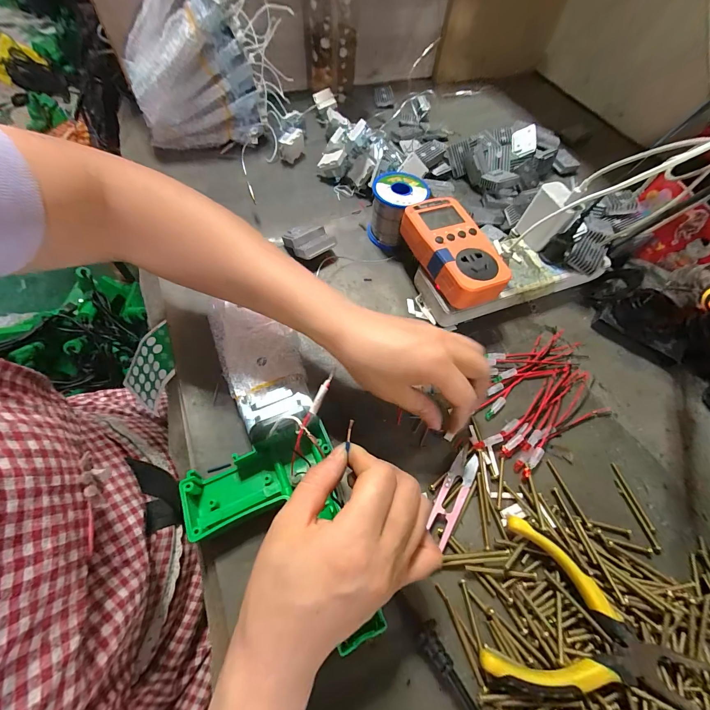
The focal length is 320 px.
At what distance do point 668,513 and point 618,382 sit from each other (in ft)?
0.408

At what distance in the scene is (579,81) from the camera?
63.9cm

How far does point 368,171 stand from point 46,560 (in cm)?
47.4

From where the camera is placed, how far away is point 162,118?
42.7 centimetres

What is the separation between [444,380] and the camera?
0.224 metres

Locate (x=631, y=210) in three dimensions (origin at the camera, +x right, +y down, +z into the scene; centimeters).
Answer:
(35.1, -18.4, 40.4)

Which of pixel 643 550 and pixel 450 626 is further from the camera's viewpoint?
pixel 643 550

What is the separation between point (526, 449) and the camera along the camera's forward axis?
0.287 m

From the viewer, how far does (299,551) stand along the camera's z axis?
0.156 m

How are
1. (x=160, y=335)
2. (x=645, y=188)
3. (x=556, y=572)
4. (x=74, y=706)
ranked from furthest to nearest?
(x=645, y=188) → (x=160, y=335) → (x=556, y=572) → (x=74, y=706)

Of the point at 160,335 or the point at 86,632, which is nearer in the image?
the point at 86,632

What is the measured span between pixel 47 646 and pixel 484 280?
0.372 meters

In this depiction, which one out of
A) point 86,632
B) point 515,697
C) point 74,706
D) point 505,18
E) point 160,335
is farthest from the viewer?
point 505,18

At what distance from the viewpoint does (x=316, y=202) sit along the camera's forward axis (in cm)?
43.7

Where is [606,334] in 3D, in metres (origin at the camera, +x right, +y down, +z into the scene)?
(0.284, -0.023, 0.360)

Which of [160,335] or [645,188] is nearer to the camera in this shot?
[160,335]

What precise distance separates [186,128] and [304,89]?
0.248 meters

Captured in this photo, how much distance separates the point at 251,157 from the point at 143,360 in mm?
340

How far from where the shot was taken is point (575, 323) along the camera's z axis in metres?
0.371

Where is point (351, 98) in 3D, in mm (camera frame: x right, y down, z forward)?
(-6, -430, 534)

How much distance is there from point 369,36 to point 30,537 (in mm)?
717

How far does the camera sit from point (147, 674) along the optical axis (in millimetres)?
267

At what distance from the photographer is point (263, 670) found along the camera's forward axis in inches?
5.82
